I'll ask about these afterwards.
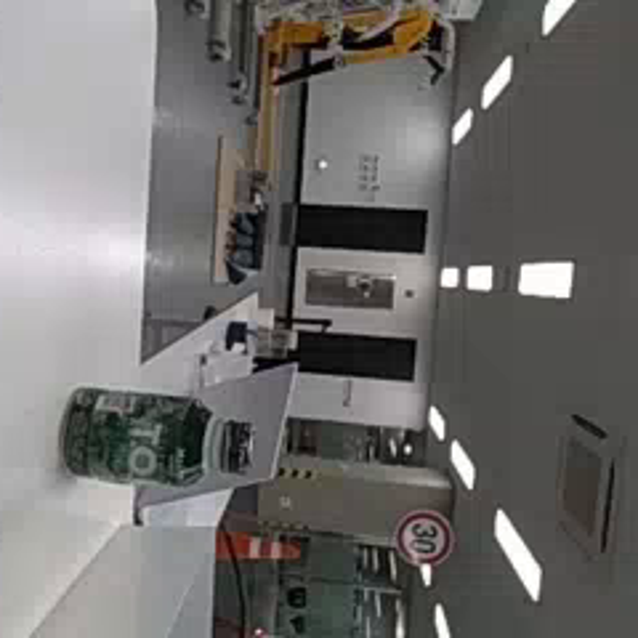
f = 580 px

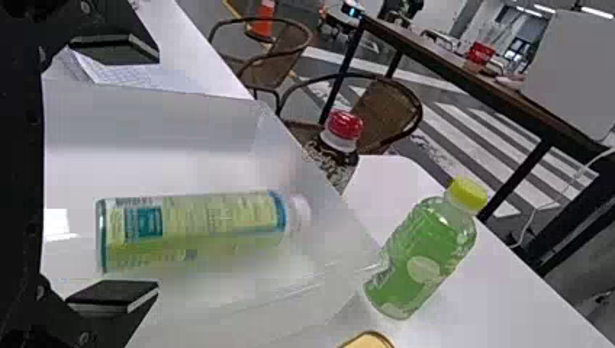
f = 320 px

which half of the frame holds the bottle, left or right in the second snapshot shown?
right
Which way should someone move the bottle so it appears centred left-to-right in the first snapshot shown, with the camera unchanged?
right
